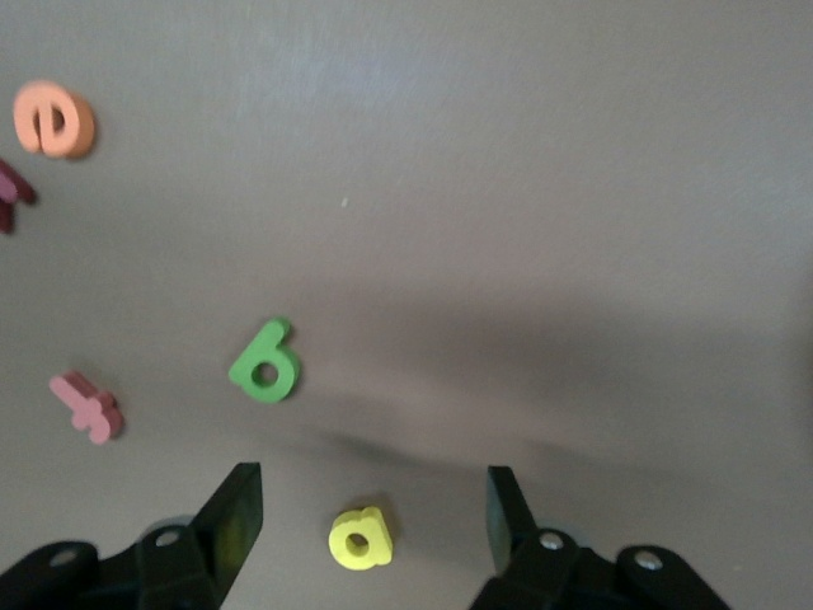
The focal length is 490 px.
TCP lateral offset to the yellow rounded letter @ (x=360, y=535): 1.1 cm to the left
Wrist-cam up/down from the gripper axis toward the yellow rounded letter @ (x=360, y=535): down
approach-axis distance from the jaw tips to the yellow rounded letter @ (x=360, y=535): 4.7 cm
